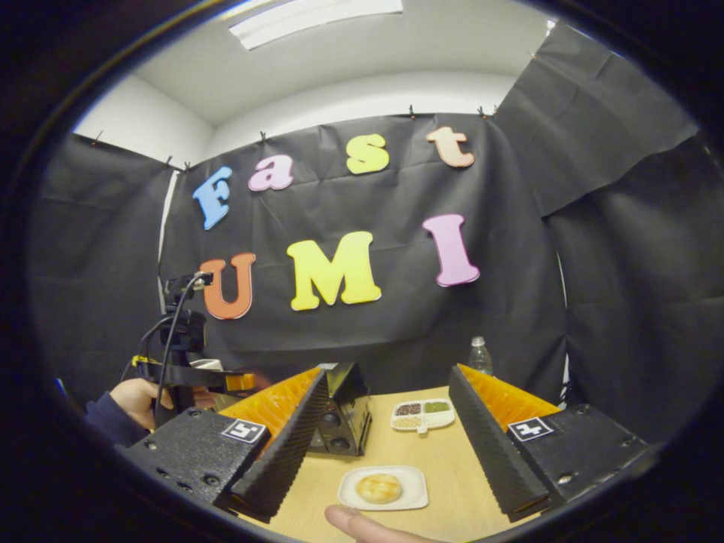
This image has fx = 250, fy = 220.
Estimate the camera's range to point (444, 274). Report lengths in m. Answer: About 0.839 metres.
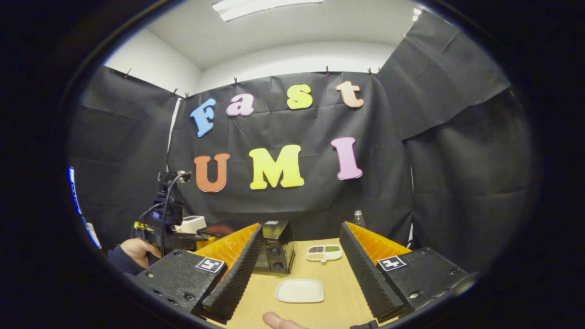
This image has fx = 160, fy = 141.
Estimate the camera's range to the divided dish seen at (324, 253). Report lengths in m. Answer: About 0.564 metres.
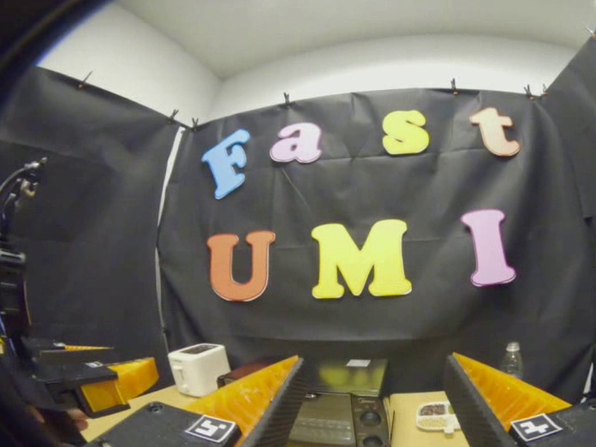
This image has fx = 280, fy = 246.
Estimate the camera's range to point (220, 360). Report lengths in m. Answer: About 0.827 metres.
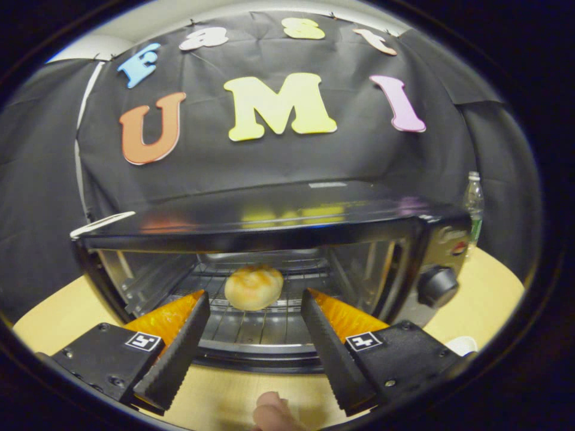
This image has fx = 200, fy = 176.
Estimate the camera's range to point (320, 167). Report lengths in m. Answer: About 0.564 metres.
